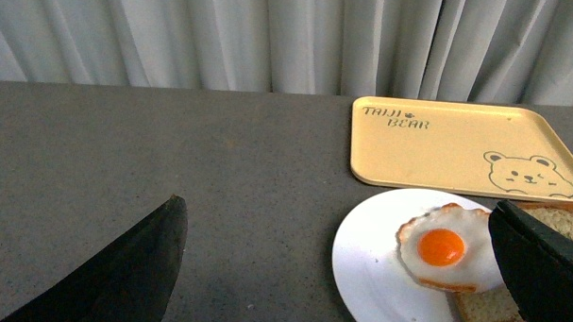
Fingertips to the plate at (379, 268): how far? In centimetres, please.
It's 30.3 centimetres.

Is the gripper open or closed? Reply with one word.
Open

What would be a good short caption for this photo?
Robot gripper over a breakfast table

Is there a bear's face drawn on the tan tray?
Yes, a simple bear face is drawn near one corner of it.

